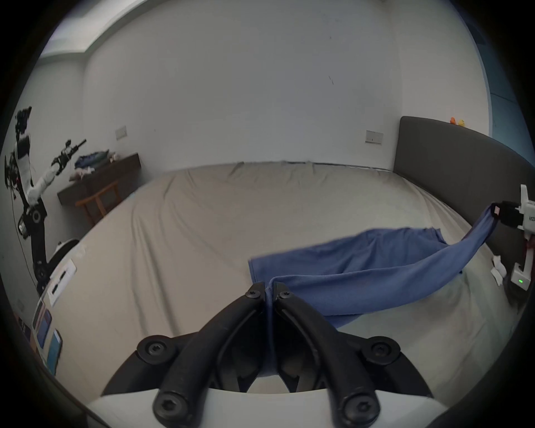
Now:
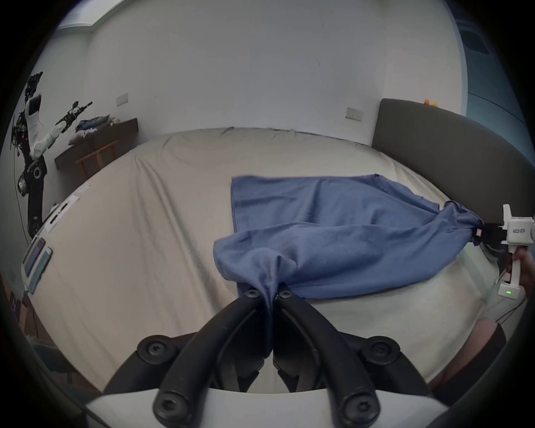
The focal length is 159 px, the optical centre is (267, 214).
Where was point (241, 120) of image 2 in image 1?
[251, 154]
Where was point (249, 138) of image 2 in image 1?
[263, 183]
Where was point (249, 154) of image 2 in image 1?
[267, 219]
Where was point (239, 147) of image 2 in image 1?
[252, 204]
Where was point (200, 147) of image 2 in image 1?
[205, 202]
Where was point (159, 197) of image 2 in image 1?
[161, 308]
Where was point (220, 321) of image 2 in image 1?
on the gripper
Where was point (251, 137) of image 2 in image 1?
[265, 181]
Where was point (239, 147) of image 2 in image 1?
[253, 204]
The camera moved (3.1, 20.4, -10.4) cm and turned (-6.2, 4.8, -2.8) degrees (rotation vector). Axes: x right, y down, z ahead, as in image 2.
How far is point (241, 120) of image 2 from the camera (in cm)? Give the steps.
Match in image 1: (251, 154)
Lens distortion: too large to triangulate
Depth ≈ 113.6 cm
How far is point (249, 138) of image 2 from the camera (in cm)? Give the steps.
Match in image 1: (263, 183)
Lens distortion: too large to triangulate
Depth ≈ 85.8 cm
